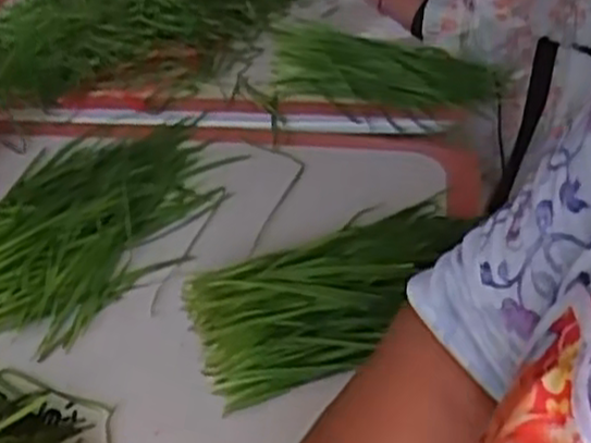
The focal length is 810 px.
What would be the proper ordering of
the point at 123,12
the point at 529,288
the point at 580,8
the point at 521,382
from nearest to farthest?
the point at 521,382, the point at 529,288, the point at 123,12, the point at 580,8

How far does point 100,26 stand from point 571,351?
105.9 centimetres

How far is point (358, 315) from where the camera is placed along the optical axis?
0.72 metres

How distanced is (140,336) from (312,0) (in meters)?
0.76

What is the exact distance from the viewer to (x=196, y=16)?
1.18 m

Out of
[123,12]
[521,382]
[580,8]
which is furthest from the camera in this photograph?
[580,8]

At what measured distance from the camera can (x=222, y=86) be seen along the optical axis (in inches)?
43.45

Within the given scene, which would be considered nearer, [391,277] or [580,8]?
[391,277]

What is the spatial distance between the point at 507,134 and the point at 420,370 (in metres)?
1.03

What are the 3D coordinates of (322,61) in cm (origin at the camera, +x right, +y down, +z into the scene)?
(3.6, -21.4, 108.2)

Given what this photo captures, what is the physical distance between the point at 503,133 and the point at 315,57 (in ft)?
1.27

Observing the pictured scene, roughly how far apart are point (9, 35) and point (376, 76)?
601 mm

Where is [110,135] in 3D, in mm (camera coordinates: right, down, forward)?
(-243, -113, 1058)

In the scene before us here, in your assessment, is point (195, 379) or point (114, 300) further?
point (114, 300)

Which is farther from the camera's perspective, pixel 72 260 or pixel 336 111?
pixel 336 111

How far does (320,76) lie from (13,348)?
21.31 inches

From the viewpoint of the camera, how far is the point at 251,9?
3.977 ft

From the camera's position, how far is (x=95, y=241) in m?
0.84

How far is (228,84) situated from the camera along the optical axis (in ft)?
3.63

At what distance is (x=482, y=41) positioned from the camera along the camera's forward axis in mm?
1196

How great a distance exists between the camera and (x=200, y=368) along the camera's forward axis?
710 mm

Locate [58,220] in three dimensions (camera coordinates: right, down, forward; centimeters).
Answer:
(-25.2, -0.1, 85.6)

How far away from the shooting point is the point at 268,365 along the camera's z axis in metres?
0.70
